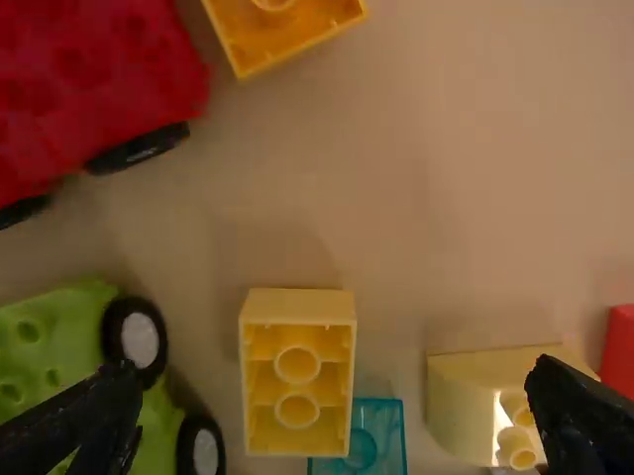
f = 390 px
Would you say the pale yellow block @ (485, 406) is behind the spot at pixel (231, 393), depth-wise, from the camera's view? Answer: no
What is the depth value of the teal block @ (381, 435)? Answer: around 5.1 inches
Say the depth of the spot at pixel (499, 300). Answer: around 5.2 inches
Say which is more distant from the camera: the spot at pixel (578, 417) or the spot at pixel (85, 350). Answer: the spot at pixel (85, 350)
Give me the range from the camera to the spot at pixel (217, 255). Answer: around 5.0 inches
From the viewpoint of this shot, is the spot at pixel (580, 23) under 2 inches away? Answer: no
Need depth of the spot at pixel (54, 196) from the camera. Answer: around 4.8 inches
